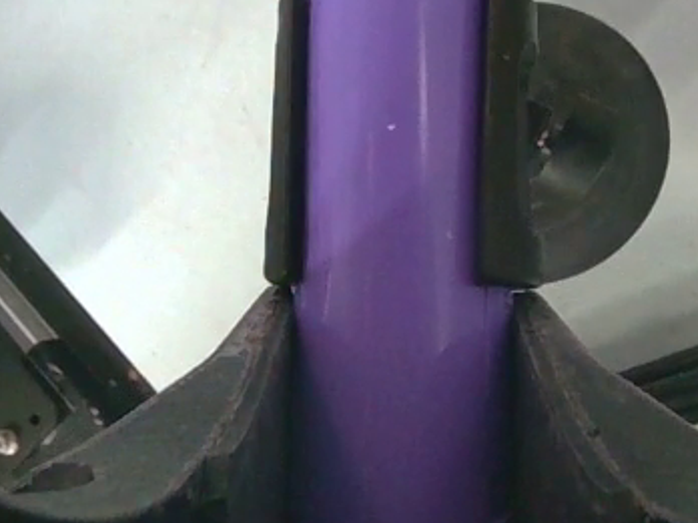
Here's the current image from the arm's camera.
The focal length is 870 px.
Verify: the point at (592,85) has smaller depth from the camera than the point at (253,127). Yes or no?
Yes
What is the distance between the camera and the point at (129,299)? A rough figure will do. Say it as you would aloud.
Forty-nine centimetres
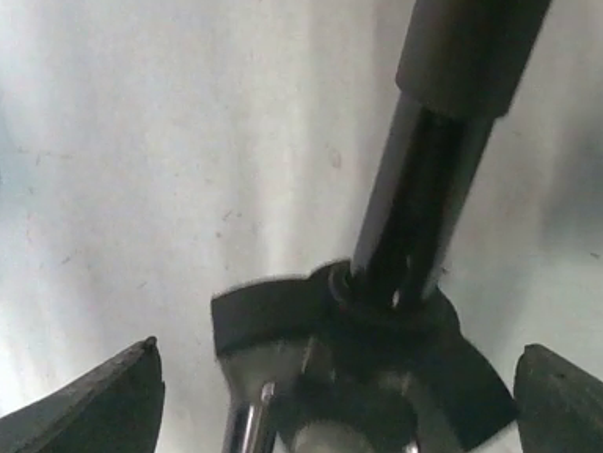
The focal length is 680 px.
Verify: the point at (393,324) has smaller depth from the camera than the point at (73,401). Yes or no?
No
What is the distance between the camera and the point at (369,310)? A rough figure will do. Say it as you would aloud.
Thirteen centimetres
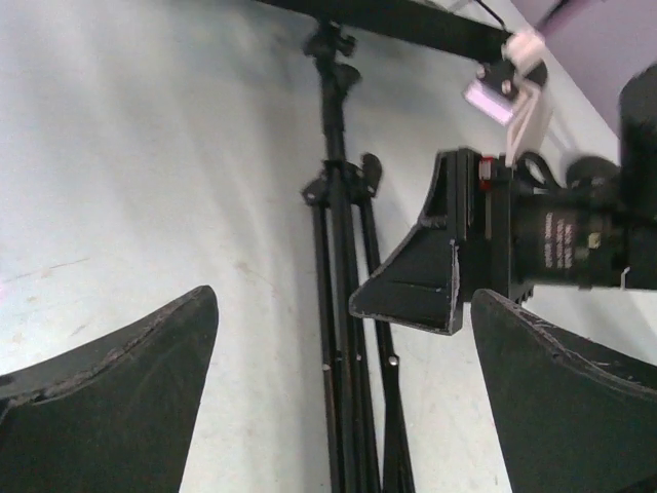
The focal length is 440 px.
Verify: the point at (461,352) has smaller depth from the camera than the point at (311,63). Yes or no?
Yes
What is the distance between the camera and the point at (573,179)? A rough figure will do. Say it as you would aloud.
Fifty-five centimetres
